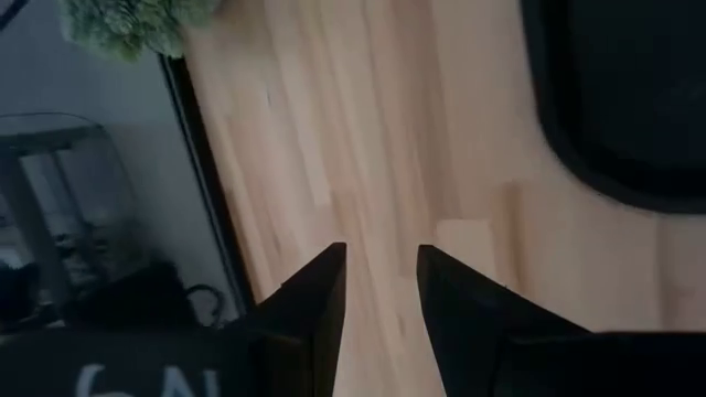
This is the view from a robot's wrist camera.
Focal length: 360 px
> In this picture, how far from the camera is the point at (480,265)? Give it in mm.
266 mm
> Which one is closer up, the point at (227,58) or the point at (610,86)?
the point at (610,86)
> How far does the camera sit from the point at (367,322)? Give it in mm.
342 mm
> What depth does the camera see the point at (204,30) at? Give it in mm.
350 mm
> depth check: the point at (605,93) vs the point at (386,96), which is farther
the point at (386,96)
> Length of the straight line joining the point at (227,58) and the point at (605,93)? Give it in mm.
310 mm
